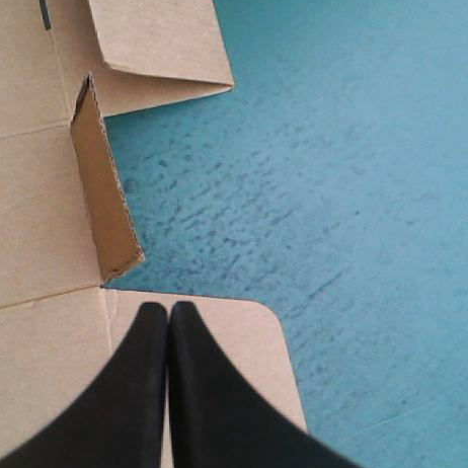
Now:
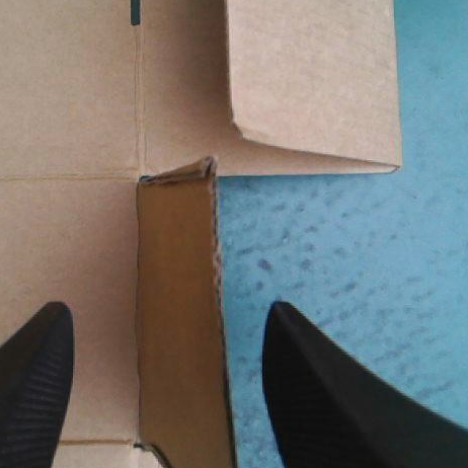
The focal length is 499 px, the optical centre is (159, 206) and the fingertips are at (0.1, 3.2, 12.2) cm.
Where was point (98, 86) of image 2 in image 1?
[32, 72]
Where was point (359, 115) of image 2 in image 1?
[191, 54]
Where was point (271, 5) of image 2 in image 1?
out of view
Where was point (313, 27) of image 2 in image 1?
[148, 6]
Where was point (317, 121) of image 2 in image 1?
[161, 58]
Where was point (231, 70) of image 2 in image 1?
[98, 34]
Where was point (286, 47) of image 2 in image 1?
[131, 18]
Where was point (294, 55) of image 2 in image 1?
[137, 22]
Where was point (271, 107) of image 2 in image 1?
[128, 52]
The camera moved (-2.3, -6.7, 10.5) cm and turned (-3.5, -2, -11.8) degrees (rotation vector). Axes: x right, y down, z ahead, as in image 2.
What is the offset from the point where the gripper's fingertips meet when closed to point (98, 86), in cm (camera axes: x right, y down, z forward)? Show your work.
Match in image 1: (32, 72)
Lens distortion: small
Corrected for the turn = (32, 72) rotated by (3.5, 2, 11.8) degrees = (81, 18)
Shift in y = 18 - 86 = -68 px
Pixels from centre = 18 - 206 = -188 px
Depth = (focal length * move down - pixels from centre * move ahead) / shift = (499 * (-6.7) - (-188) * 10.5) / (-68) = (-3343.3 - (-1974)) / (-68) = -1369.3 / (-68) = 20.1 cm
Right of the camera = (x - centre x) * depth / focal length = (98 - 159) * 20.1 / 499 = -2.5 cm
Down from the camera = (y - centre y) * depth / focal length = (86 - 206) * 20.1 / 499 = -4.8 cm
Offset = (right, down, depth) - fingertips = (-2.5, -4.8, 20.1) - (0.1, 3.2, 12.2) = (-2.6, -8.0, 7.9) cm
Is that point where the fingertips would close? no
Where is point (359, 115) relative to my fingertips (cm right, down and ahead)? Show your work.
Match in image 1: (191, 54)
Lens distortion: small
Corrected for the turn = (191, 54) rotated by (3.5, 2, 11.8) degrees = (244, 31)
Shift in x = 244 - 359 = -115 px
Pixels from centre = 244 - 159 = 85 px
Depth = (focal length * move right - pixels from centre * move ahead) / shift = (499 * (-2.3) - 85 * 10.5) / (-115) = (-1147.7 - 892.5) / (-115) = -2040.2 / (-115) = 17.7 cm
Right of the camera = (x - centre x) * depth / focal length = (359 - 159) * 17.7 / 499 = 7.1 cm
Down from the camera = (y - centre y) * depth / focal length = (115 - 206) * 17.7 / 499 = -3.2 cm
Offset = (right, down, depth) - fingertips = (7.1, -3.2, 17.7) - (0.1, 3.2, 12.2) = (7.0, -6.4, 5.5) cm
Is that point where the fingertips would close? no
